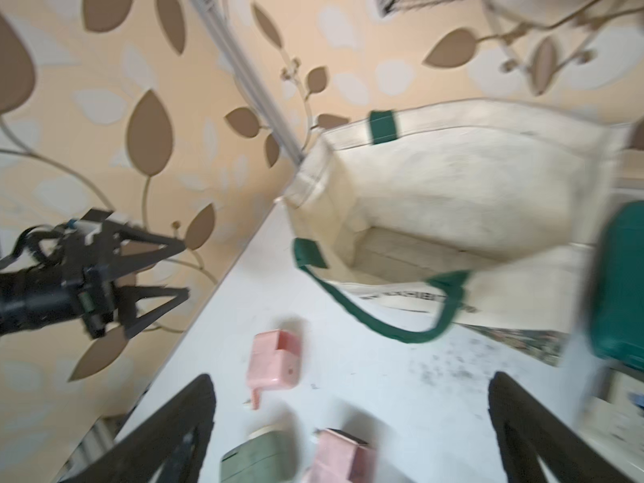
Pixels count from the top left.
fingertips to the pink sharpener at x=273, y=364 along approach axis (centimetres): 23.5
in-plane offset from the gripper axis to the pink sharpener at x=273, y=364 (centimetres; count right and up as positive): (-10.8, -26.7)
